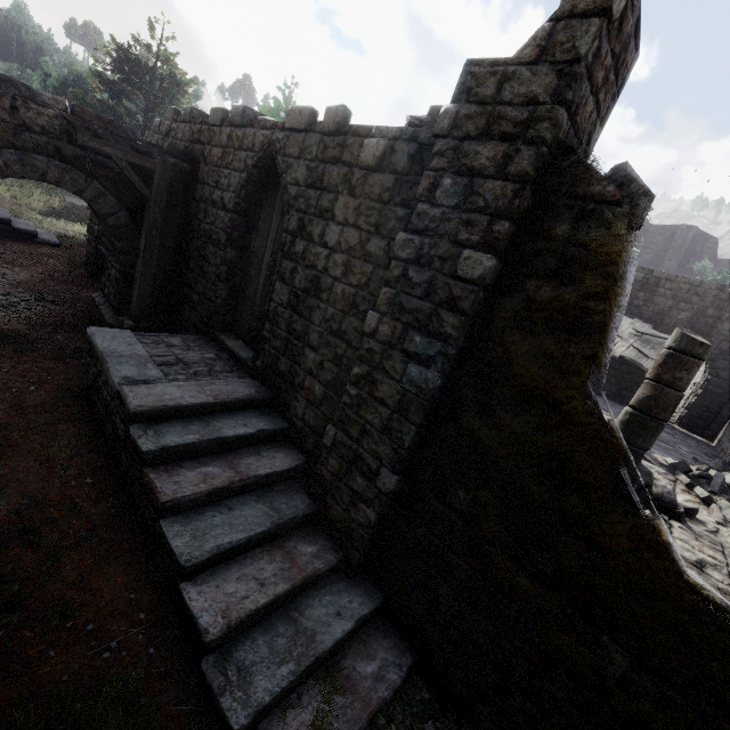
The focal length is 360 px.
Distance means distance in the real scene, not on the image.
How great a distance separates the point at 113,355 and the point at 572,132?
289 inches

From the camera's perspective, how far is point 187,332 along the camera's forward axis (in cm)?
937

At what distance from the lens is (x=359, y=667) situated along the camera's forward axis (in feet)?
14.5

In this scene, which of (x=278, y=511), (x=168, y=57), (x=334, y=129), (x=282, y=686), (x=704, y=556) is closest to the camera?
(x=282, y=686)

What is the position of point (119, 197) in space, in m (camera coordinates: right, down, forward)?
(-5.49, -3.73, 8.16)

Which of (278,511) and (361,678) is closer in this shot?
(361,678)

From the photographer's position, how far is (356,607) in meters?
4.84

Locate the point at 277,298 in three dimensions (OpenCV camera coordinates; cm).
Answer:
(-164, -125, 684)

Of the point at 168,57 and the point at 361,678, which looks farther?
the point at 168,57

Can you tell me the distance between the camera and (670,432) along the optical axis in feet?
51.9

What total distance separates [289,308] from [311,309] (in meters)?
0.63

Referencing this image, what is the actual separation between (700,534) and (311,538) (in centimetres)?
757

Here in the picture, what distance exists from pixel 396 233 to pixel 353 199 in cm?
107

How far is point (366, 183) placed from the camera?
17.6 feet

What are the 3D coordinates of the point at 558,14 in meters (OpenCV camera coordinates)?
(1.82, -3.31, 3.44)

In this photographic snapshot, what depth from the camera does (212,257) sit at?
8.48 metres

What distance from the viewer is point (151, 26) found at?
16547mm

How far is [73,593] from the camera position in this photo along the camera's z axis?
4.09m

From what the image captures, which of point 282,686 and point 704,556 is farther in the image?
point 704,556

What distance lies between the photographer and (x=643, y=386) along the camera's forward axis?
5.62 m

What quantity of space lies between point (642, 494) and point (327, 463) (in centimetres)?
656

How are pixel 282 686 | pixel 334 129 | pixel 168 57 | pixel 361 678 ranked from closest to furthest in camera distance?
pixel 282 686
pixel 361 678
pixel 334 129
pixel 168 57

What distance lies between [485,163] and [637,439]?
465 cm
